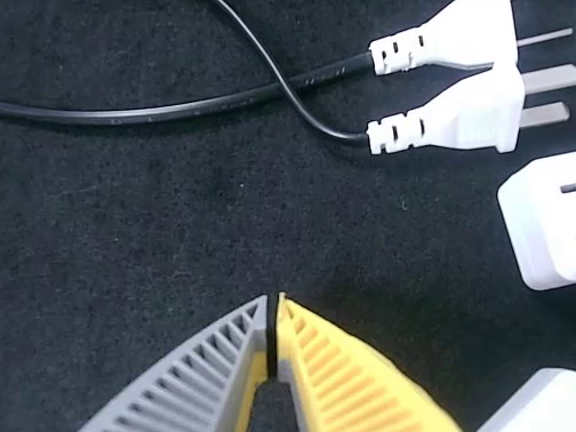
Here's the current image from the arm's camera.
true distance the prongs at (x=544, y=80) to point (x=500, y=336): 6.9 centimeters
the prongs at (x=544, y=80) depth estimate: 13.8 centimeters
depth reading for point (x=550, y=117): 14.0 centimeters
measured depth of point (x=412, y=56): 14.8 centimeters
